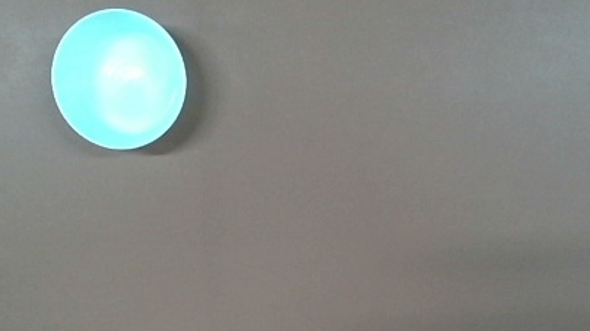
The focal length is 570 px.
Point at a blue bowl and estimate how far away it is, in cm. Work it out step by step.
Location: (120, 82)
Edge pixels: (119, 9), (119, 149)
Span in pixels = 149 - 9 = 140 px
True span ≈ 12.1 cm
Distance = focal length × true span / span in pixels = 570 × 12.1 / 140 = 49.3 cm
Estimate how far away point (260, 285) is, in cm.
57.7
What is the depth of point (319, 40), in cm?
52.5
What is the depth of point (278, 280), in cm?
57.5
